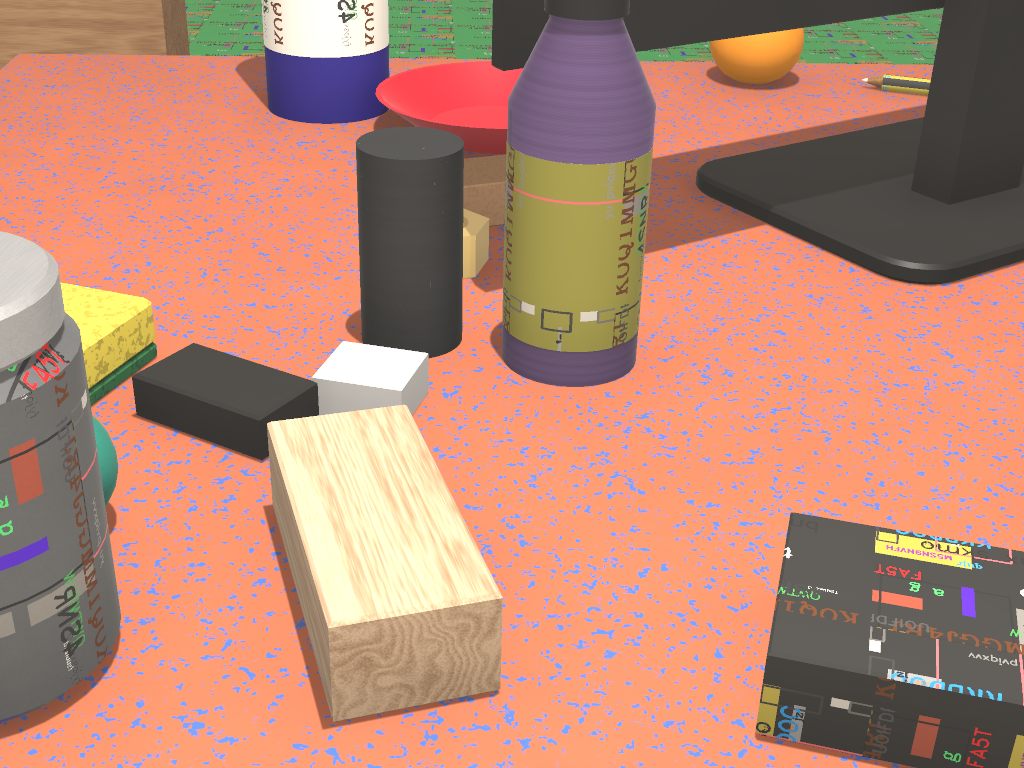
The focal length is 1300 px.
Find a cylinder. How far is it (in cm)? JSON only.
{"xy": [411, 238], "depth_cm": 49.1}
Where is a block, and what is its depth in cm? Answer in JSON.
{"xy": [222, 397], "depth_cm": 44.8}
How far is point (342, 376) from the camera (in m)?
0.466
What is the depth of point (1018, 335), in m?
0.550
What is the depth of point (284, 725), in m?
0.333
